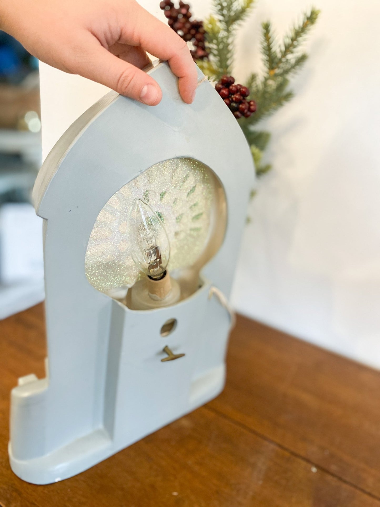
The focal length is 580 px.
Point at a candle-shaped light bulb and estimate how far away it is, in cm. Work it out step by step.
Location: (148, 240)
Edges: (137, 199), (158, 279)
Size in pixels = sqrt((158 - 137)**2 + (279 - 199)**2) = 83 px
True size ~ 7.5 cm
Depth = focal length * true size / size in pixels = 580 * 7.5 / 83 = 52.4 cm
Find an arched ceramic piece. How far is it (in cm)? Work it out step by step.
Location: (96, 325)
Edges: (78, 471), (172, 75)
Size in pixels = sqrt((172 - 78)**2 + (471 - 75)**2) = 407 px
True size ~ 36.9 cm
Depth = focal length * true size / size in pixels = 580 * 36.9 / 407 = 52.6 cm
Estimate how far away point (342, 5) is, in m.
0.64
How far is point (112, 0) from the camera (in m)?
0.44
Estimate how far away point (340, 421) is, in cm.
66.5
